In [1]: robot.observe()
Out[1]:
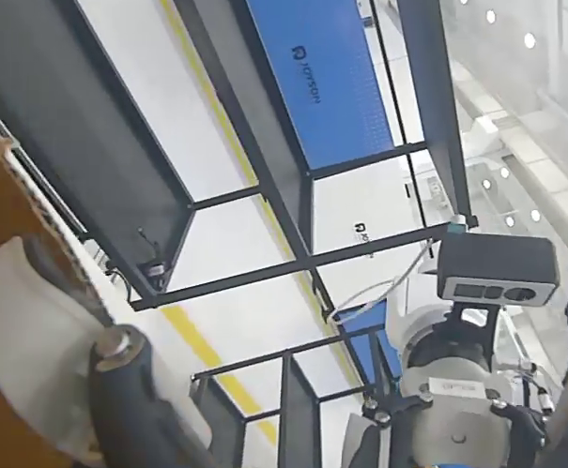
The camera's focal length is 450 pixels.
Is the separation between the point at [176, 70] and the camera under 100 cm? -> No
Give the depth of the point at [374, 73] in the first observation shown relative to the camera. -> 283 cm
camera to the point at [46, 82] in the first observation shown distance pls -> 90 cm
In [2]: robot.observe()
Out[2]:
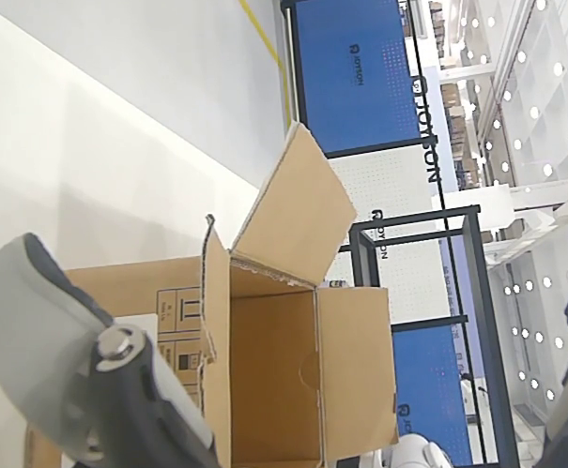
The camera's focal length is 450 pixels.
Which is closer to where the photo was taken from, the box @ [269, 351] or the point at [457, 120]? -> The box @ [269, 351]
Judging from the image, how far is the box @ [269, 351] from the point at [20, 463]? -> 33 cm
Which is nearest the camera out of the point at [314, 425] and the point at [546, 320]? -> The point at [314, 425]
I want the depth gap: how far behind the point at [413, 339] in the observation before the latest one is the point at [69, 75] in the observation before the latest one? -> 64 cm
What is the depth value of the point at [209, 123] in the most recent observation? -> 224 cm
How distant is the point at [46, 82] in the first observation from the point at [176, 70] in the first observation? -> 191 cm
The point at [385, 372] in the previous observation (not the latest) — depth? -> 169 cm
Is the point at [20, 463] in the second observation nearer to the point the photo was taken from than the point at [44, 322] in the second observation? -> No
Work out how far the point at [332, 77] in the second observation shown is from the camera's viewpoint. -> 362 cm
